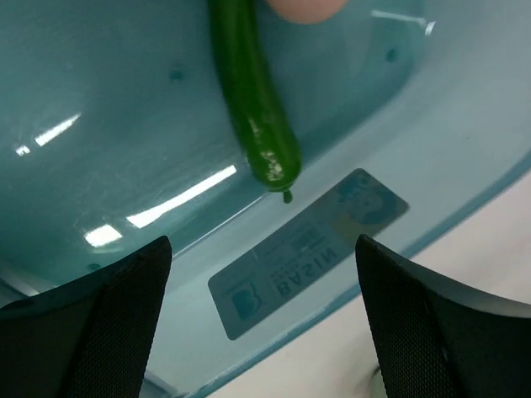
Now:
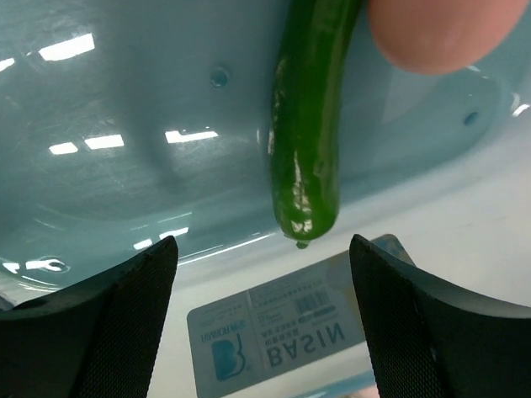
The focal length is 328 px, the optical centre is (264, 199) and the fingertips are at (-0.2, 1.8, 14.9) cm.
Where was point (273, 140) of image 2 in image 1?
[227, 106]
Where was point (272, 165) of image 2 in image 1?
[234, 127]
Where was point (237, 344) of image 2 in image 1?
[252, 290]
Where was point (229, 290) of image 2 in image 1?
[238, 253]
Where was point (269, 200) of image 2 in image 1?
[247, 163]
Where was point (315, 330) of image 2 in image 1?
[312, 258]
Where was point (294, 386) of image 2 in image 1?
[304, 304]
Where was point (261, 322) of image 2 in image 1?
[268, 268]
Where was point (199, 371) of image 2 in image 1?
[226, 319]
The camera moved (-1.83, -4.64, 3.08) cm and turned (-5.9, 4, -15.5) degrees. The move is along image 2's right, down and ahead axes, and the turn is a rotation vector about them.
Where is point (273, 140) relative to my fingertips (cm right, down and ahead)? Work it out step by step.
Match in image 1: (227, 106)
Lens distortion: small
Corrected for the turn = (227, 106) rotated by (5.9, -4, 15.5) degrees = (234, 58)
Shift in y = 58 - 140 = -82 px
Pixels from centre = 58 - 199 = -141 px
Depth = (focal length × move down - pixels from centre × move ahead) / shift = (328 × (-4.64) - (-141) × 3.08) / (-82) = (-1521.92 - (-434.28)) / (-82) = -1087.64 / (-82) = 13.3 cm
Right of the camera = (x - centre x) × depth / focal length = (273 - 264) × 13.3 / 328 = 0.4 cm
Down from the camera = (y - centre y) × depth / focal length = (140 - 199) × 13.3 / 328 = -2.4 cm
Offset = (right, down, depth) - fingertips = (0.4, -2.4, 13.3) - (-0.2, 1.8, 14.9) = (0.6, -4.2, -1.6) cm
Between the fingers? no
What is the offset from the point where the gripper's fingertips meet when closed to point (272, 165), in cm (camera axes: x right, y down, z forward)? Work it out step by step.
Match in image 1: (234, 127)
Lens distortion: small
Corrected for the turn = (234, 127) rotated by (5.9, -4, 15.5) degrees = (236, 82)
Shift in y = 82 - 165 = -83 px
Pixels from centre = 82 - 199 = -117 px
Depth = (focal length × move down - pixels from centre × move ahead) / shift = (328 × (-4.64) - (-117) × 3.08) / (-83) = (-1521.92 - (-360.36)) / (-83) = -1161.56 / (-83) = 14.0 cm
Right of the camera = (x - centre x) × depth / focal length = (272 - 264) × 14.0 / 328 = 0.3 cm
Down from the camera = (y - centre y) × depth / focal length = (165 - 199) × 14.0 / 328 = -1.5 cm
Offset = (right, down, depth) - fingertips = (0.3, -1.5, 14.0) - (-0.2, 1.8, 14.9) = (0.5, -3.3, -0.9) cm
Between the fingers? no
